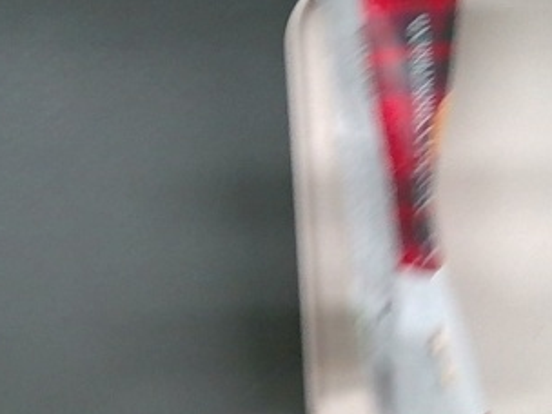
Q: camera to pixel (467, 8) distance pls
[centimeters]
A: It's roughly 38.6 cm from the lens.
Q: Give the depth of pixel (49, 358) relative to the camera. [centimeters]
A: 38.5 cm, roughly.
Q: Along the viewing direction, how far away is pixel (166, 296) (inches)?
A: About 15.3 in.
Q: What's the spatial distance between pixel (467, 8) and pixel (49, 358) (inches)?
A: 11.6 in or so.
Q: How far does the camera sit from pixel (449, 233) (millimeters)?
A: The depth is 401 mm.
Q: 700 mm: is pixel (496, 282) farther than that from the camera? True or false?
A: False
